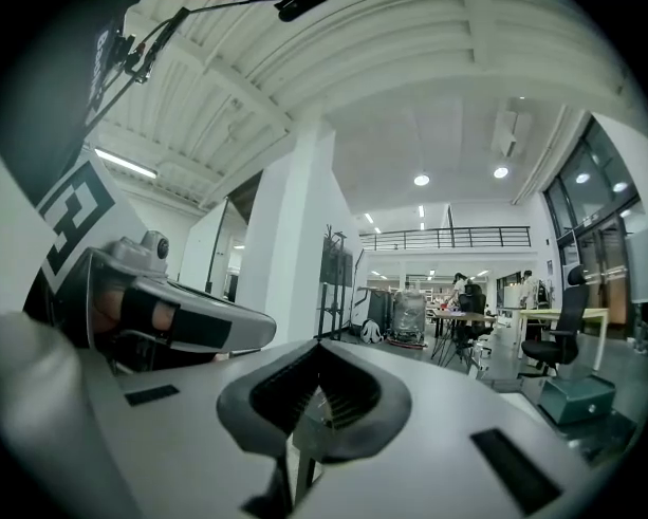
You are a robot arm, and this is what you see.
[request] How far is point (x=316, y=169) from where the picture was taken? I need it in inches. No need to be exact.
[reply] 38 in
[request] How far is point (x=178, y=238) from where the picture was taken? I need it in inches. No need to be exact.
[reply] 101 in
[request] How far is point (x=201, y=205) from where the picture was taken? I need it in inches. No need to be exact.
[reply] 100 in
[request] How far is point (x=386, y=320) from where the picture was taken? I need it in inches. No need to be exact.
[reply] 121 in
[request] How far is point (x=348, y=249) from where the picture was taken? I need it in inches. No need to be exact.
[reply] 110 in
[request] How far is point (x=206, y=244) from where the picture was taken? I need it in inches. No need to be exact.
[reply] 37 in
